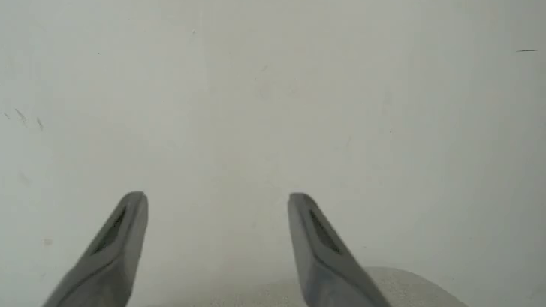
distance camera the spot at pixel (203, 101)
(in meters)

0.432 m.

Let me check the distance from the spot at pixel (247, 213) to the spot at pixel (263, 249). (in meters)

0.062 m.

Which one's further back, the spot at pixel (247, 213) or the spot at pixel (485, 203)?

The spot at pixel (485, 203).

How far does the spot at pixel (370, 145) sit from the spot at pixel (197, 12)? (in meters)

0.280 m.

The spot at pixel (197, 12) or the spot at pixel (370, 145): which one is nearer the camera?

The spot at pixel (197, 12).

